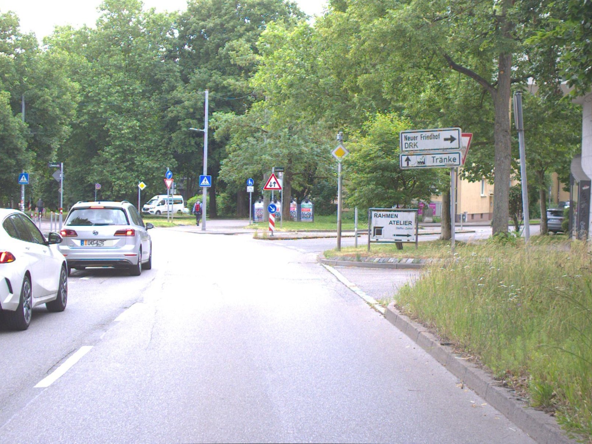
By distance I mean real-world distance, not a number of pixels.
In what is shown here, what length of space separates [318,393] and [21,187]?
64716mm

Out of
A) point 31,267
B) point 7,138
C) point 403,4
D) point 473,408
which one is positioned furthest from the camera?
point 7,138

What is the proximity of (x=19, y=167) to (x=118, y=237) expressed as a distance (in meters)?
44.9

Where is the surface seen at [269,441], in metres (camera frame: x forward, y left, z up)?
(8.43, 0.18, -1.45)

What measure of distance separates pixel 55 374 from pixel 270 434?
3.49 metres

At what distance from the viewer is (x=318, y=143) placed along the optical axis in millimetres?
73713

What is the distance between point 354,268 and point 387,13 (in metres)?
6.02

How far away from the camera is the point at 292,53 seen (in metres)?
47.2

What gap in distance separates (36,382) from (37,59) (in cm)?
6185

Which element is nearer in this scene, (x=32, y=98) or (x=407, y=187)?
(x=407, y=187)

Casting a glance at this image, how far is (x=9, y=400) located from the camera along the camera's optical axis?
10028 mm

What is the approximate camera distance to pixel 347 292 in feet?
75.9

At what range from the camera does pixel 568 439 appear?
307 inches

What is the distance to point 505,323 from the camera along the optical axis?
40.6 feet

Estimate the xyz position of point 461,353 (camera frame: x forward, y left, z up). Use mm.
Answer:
(12263, -1594, -1263)

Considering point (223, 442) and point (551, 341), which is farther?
point (551, 341)

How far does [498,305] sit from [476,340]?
1783mm

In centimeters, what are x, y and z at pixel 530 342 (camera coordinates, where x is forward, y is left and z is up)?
(1119, -206, -105)

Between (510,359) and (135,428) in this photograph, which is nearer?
(135,428)

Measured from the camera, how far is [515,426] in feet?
29.1

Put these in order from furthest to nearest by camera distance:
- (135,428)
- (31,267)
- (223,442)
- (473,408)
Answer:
(31,267) → (473,408) → (135,428) → (223,442)

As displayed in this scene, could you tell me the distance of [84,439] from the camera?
8.41 meters

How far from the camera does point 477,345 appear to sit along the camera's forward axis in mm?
11926
